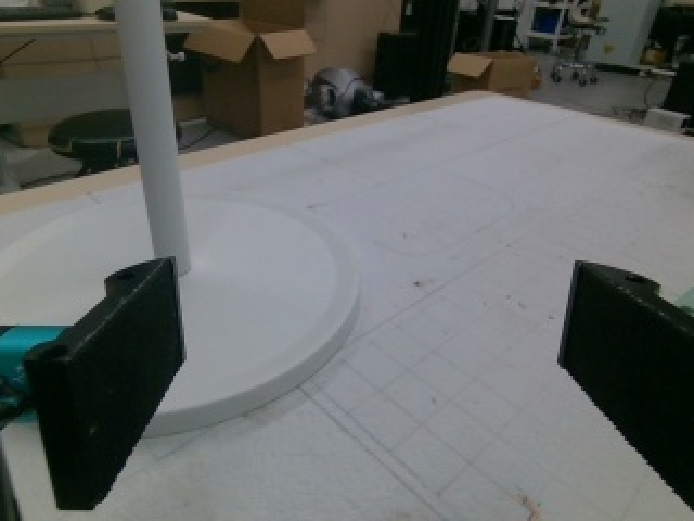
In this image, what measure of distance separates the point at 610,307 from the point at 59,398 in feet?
0.30

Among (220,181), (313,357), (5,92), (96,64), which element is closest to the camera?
(313,357)

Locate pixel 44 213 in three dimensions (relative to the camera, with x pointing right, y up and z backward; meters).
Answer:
(-0.223, 0.034, -0.335)

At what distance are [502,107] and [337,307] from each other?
0.53 m

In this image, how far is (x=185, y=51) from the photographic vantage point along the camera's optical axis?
2335 mm

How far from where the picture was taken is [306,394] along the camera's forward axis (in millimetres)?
207

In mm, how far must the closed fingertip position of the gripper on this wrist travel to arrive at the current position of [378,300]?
155

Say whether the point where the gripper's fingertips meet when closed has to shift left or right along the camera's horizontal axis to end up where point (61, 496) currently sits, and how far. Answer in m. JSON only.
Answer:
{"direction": "left", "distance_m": 0.044}

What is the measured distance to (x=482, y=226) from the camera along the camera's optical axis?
0.35m

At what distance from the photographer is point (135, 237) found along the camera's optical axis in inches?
11.41

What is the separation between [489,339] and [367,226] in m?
0.13

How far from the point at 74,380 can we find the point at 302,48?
7.743 feet

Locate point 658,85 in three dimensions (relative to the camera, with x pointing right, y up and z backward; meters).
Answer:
(2.486, 1.399, -3.857)

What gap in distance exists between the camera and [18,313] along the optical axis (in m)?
0.22

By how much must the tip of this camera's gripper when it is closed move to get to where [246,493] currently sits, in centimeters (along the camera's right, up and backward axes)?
(-4.0, -7.6, -5.2)

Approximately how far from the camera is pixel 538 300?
277 millimetres

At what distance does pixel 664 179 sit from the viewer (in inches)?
17.92

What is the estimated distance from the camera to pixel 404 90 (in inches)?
119.59

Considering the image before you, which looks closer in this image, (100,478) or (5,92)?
(100,478)

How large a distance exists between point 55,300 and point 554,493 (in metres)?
0.24

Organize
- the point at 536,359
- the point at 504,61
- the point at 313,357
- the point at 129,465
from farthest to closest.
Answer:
the point at 504,61
the point at 536,359
the point at 313,357
the point at 129,465

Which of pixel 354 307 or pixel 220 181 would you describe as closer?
pixel 354 307

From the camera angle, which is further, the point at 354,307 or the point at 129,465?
the point at 354,307

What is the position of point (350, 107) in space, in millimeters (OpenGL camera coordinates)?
(15, 869, -2677)

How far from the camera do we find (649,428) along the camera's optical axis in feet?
0.25

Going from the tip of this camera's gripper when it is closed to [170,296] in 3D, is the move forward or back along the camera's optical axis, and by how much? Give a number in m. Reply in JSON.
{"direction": "back", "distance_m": 0.019}

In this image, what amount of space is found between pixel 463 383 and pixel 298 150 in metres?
0.32
